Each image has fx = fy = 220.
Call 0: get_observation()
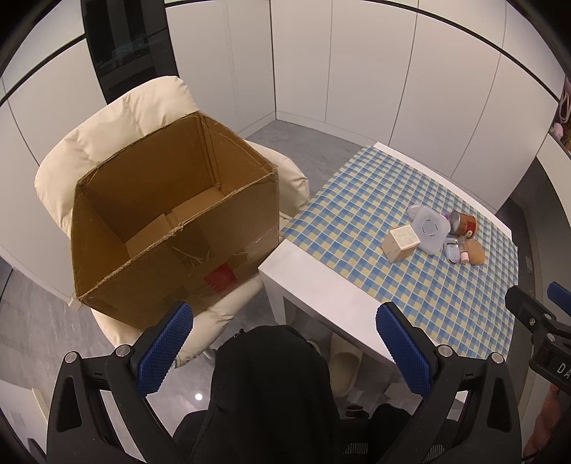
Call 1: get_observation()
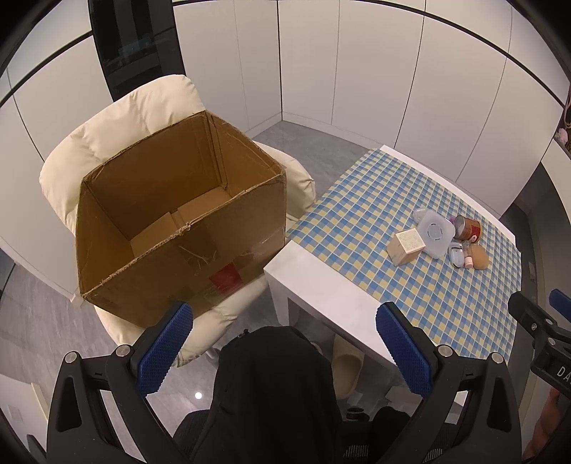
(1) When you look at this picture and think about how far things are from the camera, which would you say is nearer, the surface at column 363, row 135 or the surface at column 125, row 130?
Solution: the surface at column 125, row 130
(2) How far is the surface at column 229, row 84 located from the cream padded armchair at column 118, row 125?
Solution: 838mm
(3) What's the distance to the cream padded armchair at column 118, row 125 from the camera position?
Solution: 380mm
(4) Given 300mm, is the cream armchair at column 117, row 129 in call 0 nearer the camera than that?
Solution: no
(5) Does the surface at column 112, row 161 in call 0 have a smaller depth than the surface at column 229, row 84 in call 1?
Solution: yes
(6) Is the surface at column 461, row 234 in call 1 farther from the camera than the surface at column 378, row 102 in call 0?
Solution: no
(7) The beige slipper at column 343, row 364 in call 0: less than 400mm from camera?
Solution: no
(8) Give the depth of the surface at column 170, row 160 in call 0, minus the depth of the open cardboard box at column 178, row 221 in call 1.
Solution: -77mm
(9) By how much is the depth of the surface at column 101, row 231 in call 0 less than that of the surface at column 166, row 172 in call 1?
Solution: 83mm
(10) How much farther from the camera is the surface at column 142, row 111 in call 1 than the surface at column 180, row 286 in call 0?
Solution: 149mm
